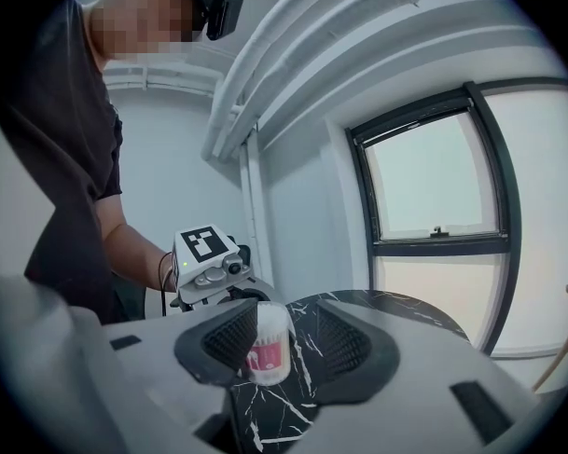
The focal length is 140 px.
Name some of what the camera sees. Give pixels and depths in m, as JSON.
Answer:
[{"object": "container", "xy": [269, 352], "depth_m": 0.108}]

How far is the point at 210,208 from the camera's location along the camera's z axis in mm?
1302

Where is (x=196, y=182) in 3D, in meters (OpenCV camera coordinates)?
(-0.861, -0.439, 1.241)

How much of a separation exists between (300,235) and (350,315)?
934 millimetres

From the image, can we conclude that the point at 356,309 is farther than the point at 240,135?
No

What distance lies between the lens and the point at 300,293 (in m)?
1.061

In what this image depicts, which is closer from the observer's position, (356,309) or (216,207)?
(356,309)

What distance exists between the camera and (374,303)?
54.1cm

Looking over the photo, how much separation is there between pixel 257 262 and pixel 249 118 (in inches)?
43.40

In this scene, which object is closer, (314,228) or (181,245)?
(181,245)

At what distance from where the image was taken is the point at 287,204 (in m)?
1.086

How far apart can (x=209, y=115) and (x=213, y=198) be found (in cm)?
104.8

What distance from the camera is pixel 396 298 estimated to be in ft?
1.688

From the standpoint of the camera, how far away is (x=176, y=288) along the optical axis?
14.8 centimetres

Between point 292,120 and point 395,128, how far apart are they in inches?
29.02

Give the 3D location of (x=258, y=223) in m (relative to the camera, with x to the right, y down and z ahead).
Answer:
(-0.195, -0.029, 1.089)

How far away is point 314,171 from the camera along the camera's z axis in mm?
855

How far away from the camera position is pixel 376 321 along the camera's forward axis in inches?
2.50
